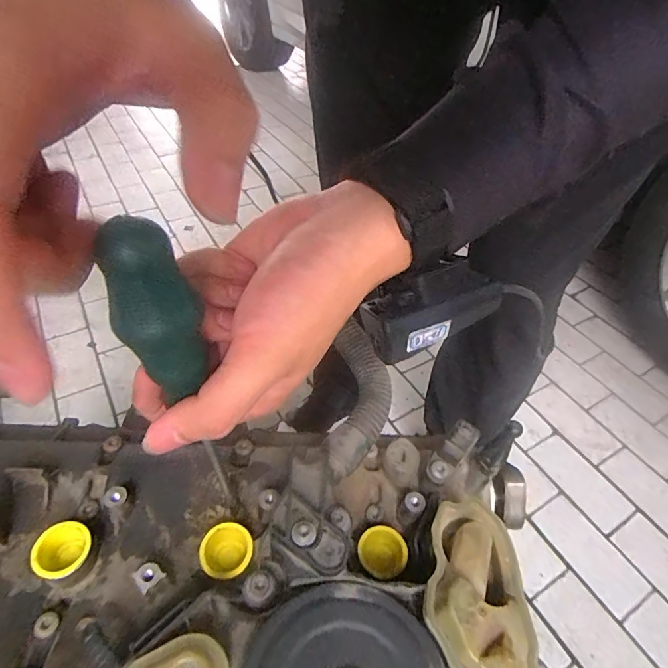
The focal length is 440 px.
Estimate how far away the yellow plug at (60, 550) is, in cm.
24.5
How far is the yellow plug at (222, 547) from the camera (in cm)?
25.2
